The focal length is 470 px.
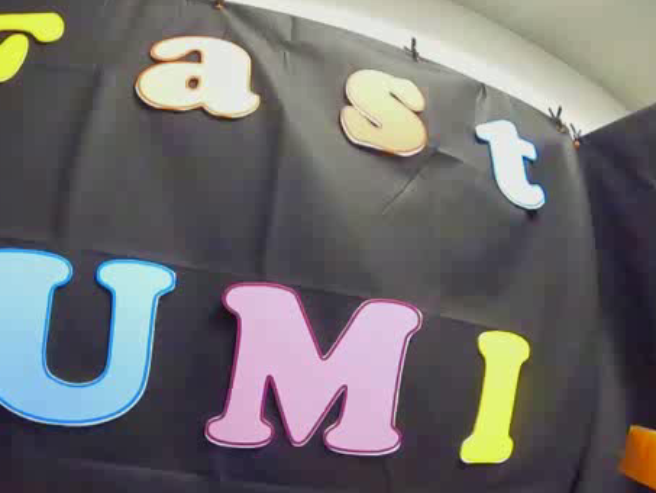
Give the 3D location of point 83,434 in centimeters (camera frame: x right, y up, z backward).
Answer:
(-38.4, -33.8, -60.6)

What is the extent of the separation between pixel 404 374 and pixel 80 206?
2.192 ft

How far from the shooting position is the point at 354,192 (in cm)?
88.3

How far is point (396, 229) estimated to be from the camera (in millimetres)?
890

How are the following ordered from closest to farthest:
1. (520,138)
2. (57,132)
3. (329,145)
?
(57,132) < (329,145) < (520,138)

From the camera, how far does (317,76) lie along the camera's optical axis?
3.100ft

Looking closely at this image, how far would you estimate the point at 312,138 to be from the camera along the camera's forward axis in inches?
34.96

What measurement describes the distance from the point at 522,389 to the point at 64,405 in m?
0.91

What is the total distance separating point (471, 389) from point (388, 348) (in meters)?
0.22

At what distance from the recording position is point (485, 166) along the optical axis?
103.0cm

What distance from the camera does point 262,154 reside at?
84.3cm

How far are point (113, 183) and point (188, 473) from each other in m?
0.58

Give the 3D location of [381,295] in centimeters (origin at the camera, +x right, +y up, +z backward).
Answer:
(9.9, -9.6, -84.3)

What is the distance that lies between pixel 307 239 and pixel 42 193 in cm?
47.4

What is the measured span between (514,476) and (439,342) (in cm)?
41.2

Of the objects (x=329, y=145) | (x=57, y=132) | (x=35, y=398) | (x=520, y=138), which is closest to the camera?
(x=35, y=398)

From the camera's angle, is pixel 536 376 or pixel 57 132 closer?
pixel 57 132

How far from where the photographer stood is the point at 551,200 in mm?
1087

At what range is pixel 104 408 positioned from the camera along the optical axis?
0.63 m

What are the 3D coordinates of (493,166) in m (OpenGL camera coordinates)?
(0.397, 0.226, -1.040)

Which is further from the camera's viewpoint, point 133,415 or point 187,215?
point 187,215

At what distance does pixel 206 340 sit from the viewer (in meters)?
0.72

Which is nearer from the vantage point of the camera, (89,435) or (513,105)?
(89,435)
